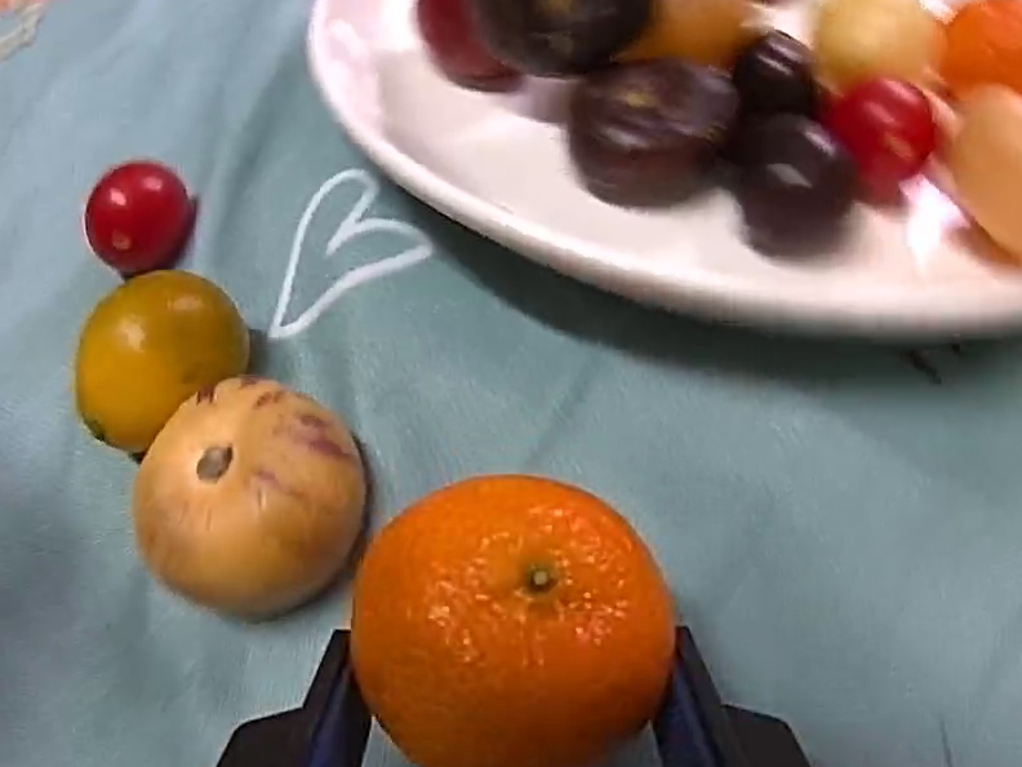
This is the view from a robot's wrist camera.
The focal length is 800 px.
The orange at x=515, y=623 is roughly 0.042 meters across.
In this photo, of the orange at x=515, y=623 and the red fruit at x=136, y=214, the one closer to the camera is the orange.
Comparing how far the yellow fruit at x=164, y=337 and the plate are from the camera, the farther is the plate.
